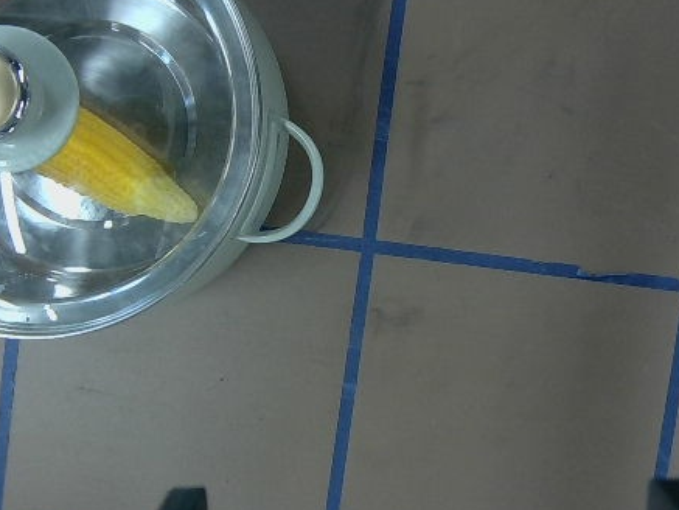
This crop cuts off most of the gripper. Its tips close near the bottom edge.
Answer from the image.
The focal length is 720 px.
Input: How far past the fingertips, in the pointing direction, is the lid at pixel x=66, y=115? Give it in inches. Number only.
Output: 7.4
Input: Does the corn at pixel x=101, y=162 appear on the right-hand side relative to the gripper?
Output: No.
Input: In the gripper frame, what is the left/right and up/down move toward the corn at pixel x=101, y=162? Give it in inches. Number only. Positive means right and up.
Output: (-6.6, 2.9)
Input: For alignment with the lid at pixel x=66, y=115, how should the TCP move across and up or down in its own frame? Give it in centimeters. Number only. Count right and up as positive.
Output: (-15.5, 9.6)
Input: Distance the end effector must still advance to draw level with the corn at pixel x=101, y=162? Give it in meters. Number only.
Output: 0.263
